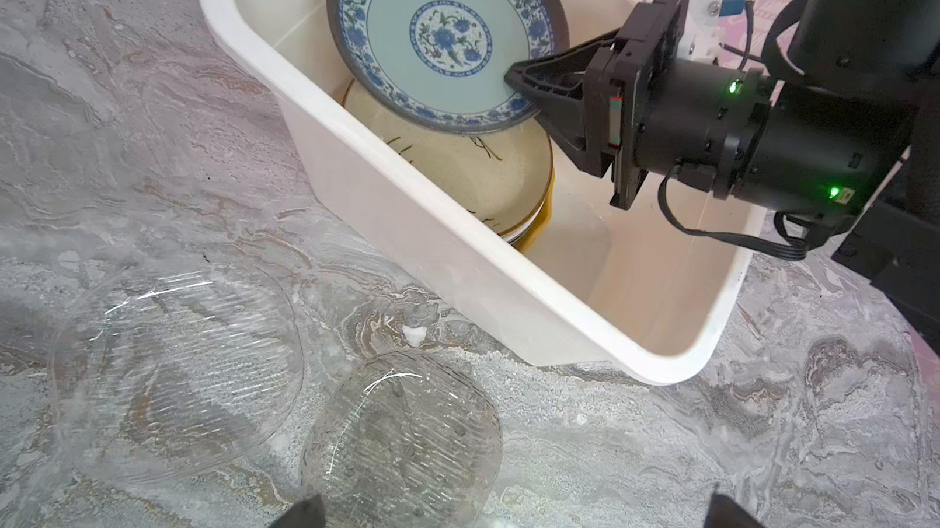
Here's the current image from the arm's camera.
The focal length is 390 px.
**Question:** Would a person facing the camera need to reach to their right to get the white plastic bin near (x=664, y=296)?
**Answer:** no

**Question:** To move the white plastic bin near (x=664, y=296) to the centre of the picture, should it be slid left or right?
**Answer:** left

